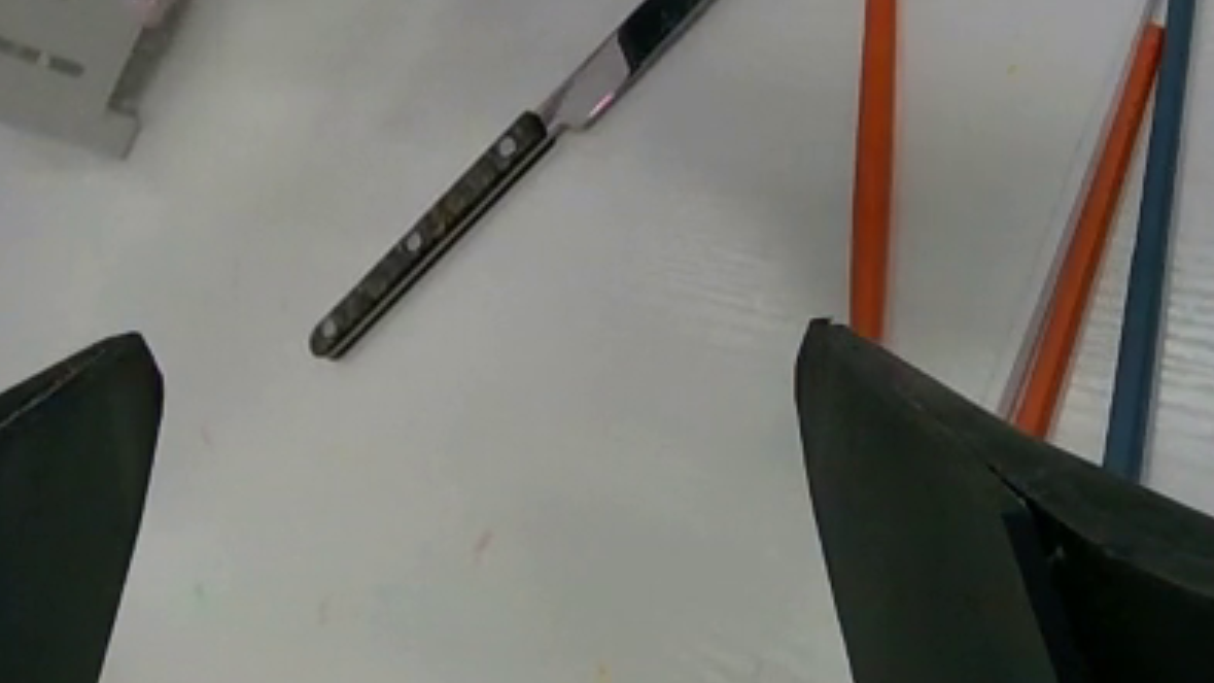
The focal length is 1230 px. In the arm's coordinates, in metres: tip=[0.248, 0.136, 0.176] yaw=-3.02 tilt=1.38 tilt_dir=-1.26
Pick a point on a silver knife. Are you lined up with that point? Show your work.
Silver knife: at (576, 81)
Where the gripper would land if it went straight down: (1000, 513)
Offset right in the image ≈ -0.100 m
Offset up in the image ≈ 0.137 m
Image right, in the arm's axes = (cos(yaw), sin(yaw)) = (cos(-3.02), sin(-3.02)) = (-0.993, -0.121)
Image up, in the arm's axes = (-sin(yaw), cos(yaw)) = (0.121, -0.993)
Move = offset right * image right + offset up * image up = -0.100 * (-0.993, -0.121) + 0.137 * (0.121, -0.993) = (0.116, -0.124) m
Goal = tip + move = (0.248, 0.136) + (0.116, -0.124) = (0.364, 0.012) m
Distance to move = sqrt(0.116^2 + (-0.124)^2) = 0.170 m
Lined up (within 0.02 m)? 0.170 >= 0.02, so no
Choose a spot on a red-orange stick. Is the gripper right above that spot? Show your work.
Red-orange stick: at (1095, 220)
Where the gripper would land if it went straight down: (1000, 513)
Offset right in the image ≈ 0.032 m
Offset up in the image ≈ 0.055 m
Image right, in the arm's axes = (cos(yaw), sin(yaw)) = (cos(-3.02), sin(-3.02)) = (-0.993, -0.121)
Image up, in the arm's axes = (-sin(yaw), cos(yaw)) = (0.121, -0.993)
Move = offset right * image right + offset up * image up = 0.032 * (-0.993, -0.121) + 0.055 * (0.121, -0.993) = (-0.025, -0.058) m
Goal = tip + move = (0.248, 0.136) + (-0.025, -0.058) = (0.223, 0.078) m
Distance to move = sqrt((-0.025)^2 + (-0.058)^2) = 0.063 m
Lined up (within 0.02 m)? 0.063 >= 0.02, so no
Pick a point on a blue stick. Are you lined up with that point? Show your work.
Blue stick: at (1156, 159)
Where the gripper would land if it went straight down: (1000, 513)
Offset right in the image ≈ 0.046 m
Offset up in the image ≈ 0.064 m
Image right, in the arm's axes = (cos(yaw), sin(yaw)) = (cos(-3.02), sin(-3.02)) = (-0.993, -0.121)
Image up, in the arm's axes = (-sin(yaw), cos(yaw)) = (0.121, -0.993)
Move = offset right * image right + offset up * image up = 0.046 * (-0.993, -0.121) + 0.064 * (0.121, -0.993) = (-0.038, -0.069) m
Goal = tip + move = (0.248, 0.136) + (-0.038, -0.069) = (0.210, 0.067) m
Distance to move = sqrt((-0.038)^2 + (-0.069)^2) = 0.079 m
Lined up (within 0.02 m)? 0.079 >= 0.02, so no
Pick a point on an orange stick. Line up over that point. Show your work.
Orange stick: at (878, 4)
Where the gripper would land if it went straight down: (1000, 513)
Offset right in the image ≈ -0.005 m
Offset up in the image ≈ 0.123 m
Image right, in the arm's axes = (cos(yaw), sin(yaw)) = (cos(-3.02), sin(-3.02)) = (-0.993, -0.121)
Image up, in the arm's axes = (-sin(yaw), cos(yaw)) = (0.121, -0.993)
Move = offset right * image right + offset up * image up = -0.005 * (-0.993, -0.121) + 0.123 * (0.121, -0.993) = (0.020, -0.122) m
Goal = tip + move = (0.248, 0.136) + (0.020, -0.122) = (0.268, 0.014) m
Distance to move = sqrt(0.020^2 + (-0.122)^2) = 0.124 m
Lined up before the move (within 0.02 m)? 0.124 >= 0.02, so no
